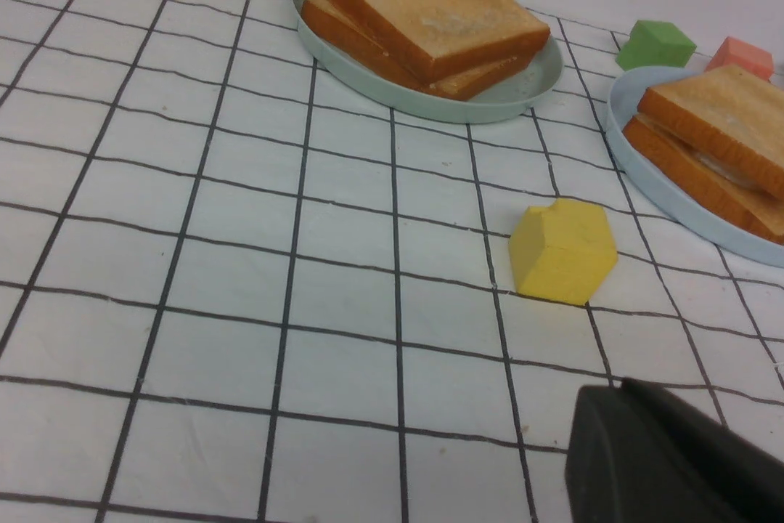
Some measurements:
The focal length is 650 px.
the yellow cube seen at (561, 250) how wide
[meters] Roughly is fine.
0.05 meters
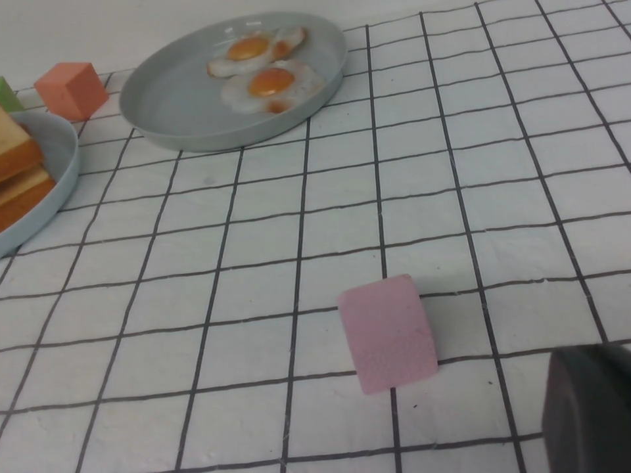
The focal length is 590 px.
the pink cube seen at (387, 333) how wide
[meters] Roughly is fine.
0.03 meters
